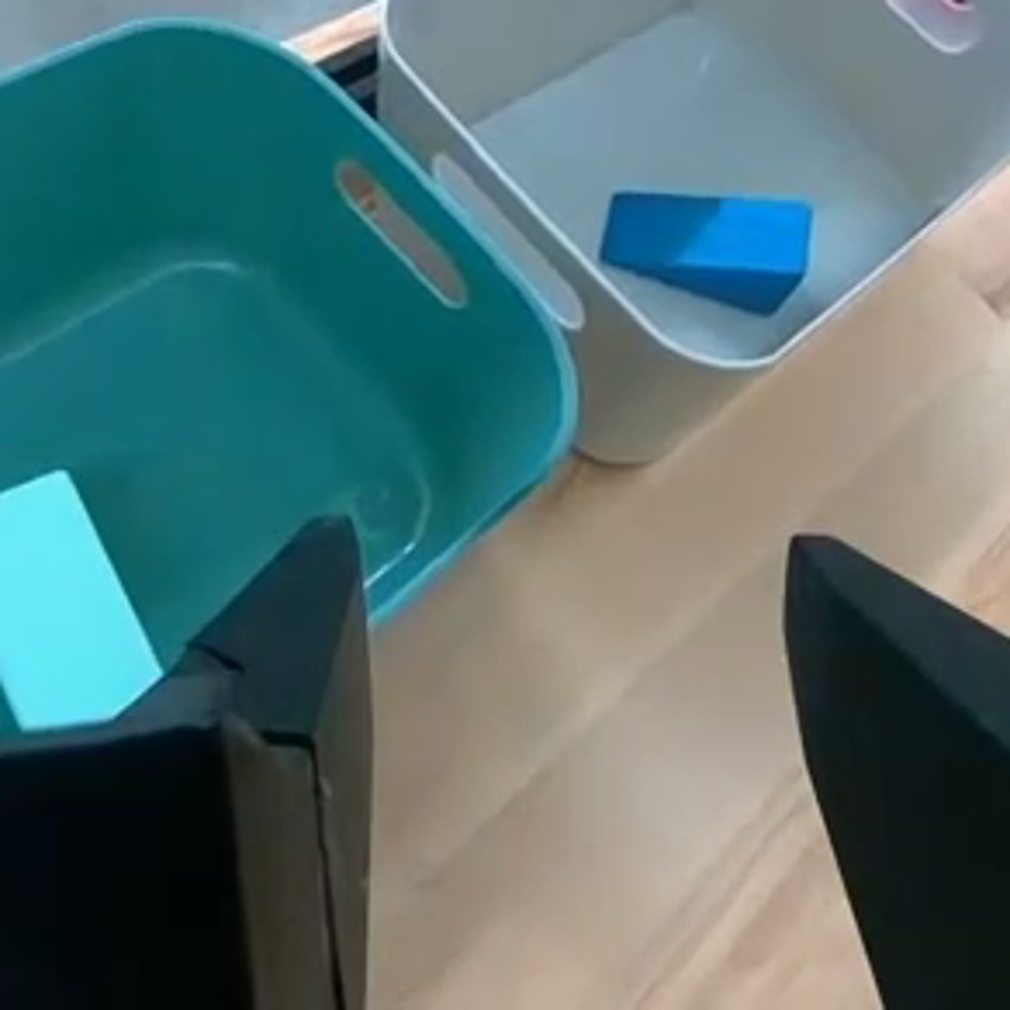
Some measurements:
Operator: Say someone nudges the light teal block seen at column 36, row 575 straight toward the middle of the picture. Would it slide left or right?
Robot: right
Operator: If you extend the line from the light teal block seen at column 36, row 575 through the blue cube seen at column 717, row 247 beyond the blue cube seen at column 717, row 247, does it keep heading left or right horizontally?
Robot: right
